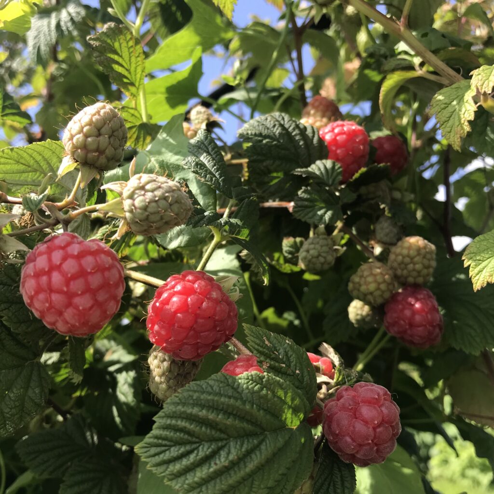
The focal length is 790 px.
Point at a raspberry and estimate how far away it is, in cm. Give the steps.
Pixel: (73, 284)
Edges: (28, 255), (116, 311)
Size in pixels = √((116 - 28)² + (311 - 255)²) = 104 px
True size ≈ 2.2 cm
Distance = focal length · true size / size in pixels = 790 · 2.2 / 104 = 16.7 cm
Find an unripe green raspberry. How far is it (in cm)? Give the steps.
Pixel: (155, 204)
Edges: (122, 197), (191, 212)
Size in pixels = √((191 - 122)² + (212 - 197)²) = 71 px
True size ≈ 1.5 cm
Distance = focal length · true size / size in pixels = 790 · 1.5 / 71 = 16.7 cm
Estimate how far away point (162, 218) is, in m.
0.167
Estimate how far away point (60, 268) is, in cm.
16.5
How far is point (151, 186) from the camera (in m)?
0.168
